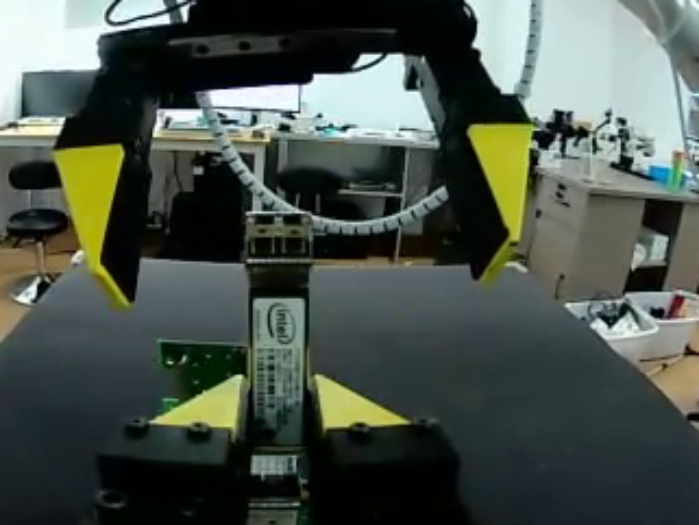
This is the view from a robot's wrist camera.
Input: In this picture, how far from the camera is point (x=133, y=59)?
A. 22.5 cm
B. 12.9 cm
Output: B
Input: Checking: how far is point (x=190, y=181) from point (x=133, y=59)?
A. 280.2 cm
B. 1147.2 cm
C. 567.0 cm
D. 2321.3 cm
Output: A
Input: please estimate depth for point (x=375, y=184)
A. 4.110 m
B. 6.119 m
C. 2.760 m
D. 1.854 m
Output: C
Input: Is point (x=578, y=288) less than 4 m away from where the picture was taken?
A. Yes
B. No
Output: A
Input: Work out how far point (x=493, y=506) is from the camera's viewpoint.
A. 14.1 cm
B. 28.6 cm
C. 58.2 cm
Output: B
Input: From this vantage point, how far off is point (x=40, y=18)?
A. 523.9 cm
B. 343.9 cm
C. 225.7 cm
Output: C
